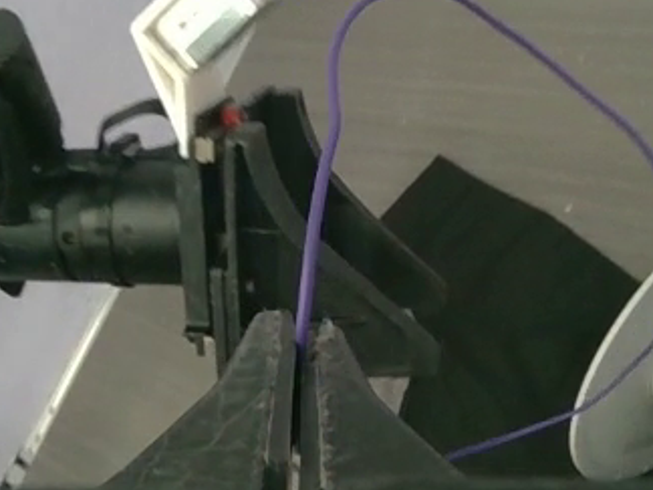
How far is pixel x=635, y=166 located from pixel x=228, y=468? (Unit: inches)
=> Around 25.9 inches.
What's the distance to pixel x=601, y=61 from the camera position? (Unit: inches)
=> About 29.2 inches.
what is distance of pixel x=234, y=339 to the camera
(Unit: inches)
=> I'd estimate 13.5 inches.
